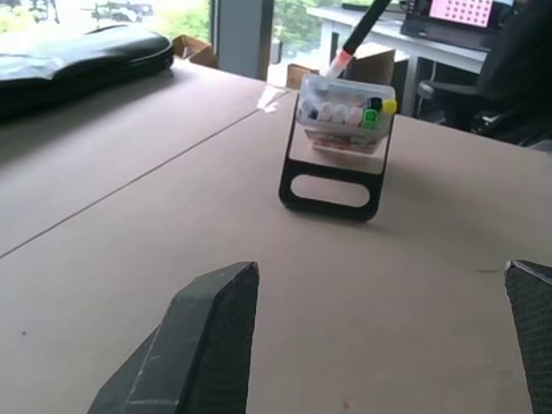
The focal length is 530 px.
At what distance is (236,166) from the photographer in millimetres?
448

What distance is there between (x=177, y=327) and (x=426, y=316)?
0.799 ft

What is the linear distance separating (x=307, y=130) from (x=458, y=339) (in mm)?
180

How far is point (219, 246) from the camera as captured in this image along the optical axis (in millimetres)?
339

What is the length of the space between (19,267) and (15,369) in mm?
81

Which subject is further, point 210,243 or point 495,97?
point 495,97

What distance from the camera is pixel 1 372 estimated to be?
235 millimetres

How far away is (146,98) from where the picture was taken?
22.28 inches

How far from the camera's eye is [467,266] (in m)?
0.343

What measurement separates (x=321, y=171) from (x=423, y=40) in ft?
3.047

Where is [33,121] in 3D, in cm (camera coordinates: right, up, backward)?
(-20.7, 7.2, -48.3)

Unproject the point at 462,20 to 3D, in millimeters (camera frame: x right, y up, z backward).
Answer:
(455, 455, -1287)

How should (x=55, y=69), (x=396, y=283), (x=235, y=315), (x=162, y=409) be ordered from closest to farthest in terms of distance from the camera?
(x=162, y=409) < (x=235, y=315) < (x=396, y=283) < (x=55, y=69)

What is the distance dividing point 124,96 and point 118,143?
0.121 m

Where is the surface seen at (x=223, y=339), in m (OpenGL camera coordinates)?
(-0.008, -0.019, -0.076)

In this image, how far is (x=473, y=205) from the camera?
1.394 feet

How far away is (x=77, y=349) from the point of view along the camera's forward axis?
25.1 centimetres

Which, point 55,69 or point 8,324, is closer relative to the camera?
point 8,324

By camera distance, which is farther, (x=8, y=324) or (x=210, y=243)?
(x=210, y=243)

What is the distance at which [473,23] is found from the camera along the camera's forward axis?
50.43 inches

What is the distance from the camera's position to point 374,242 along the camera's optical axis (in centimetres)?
36.1

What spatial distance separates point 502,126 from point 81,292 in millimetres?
820

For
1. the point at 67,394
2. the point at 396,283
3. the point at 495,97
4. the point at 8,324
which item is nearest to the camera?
the point at 67,394
